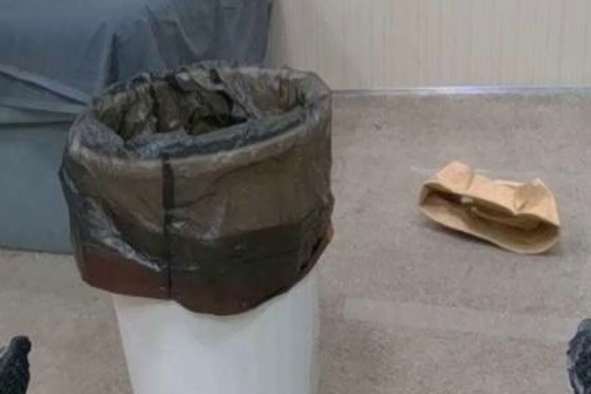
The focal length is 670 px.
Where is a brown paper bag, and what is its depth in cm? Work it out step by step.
Pixel: (491, 205)
Endpoints: (419, 192), (560, 223)
Span in the image = sqrt((560 - 419)**2 + (223 - 192)**2) = 144 px
Actual span ~ 20.6 cm
Depth = focal length * actual span / span in the image = 670 * 20.6 / 144 = 95.8 cm
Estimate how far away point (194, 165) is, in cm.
54.3
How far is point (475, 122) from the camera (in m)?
1.369
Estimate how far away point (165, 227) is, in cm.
56.5
